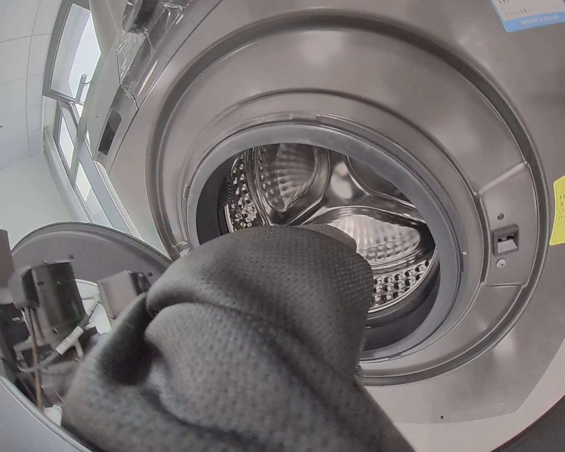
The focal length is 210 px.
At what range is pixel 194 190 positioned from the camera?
23.1cm

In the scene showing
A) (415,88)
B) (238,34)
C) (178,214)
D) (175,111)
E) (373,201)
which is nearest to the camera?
(415,88)

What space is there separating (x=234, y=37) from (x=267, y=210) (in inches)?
18.80

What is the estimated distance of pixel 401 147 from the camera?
12.3cm

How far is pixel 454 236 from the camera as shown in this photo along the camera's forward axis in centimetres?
13.2

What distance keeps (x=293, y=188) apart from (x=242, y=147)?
1.200 feet

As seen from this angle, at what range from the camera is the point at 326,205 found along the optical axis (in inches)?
19.77

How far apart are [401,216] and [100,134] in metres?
0.594

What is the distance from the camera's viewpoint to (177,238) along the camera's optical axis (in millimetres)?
317

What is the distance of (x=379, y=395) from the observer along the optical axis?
29.0 centimetres

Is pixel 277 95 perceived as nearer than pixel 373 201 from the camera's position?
Yes

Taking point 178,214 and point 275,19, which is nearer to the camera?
point 275,19

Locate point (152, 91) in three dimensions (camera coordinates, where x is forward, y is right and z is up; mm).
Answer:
(180, -141, 142)

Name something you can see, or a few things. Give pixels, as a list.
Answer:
- garment [245,359]

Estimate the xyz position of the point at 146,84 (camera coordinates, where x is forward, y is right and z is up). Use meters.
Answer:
(0.178, -0.150, 0.152)

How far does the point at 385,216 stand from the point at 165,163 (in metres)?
0.435

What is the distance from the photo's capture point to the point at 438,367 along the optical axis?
0.203 metres

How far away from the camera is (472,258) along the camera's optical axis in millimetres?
133
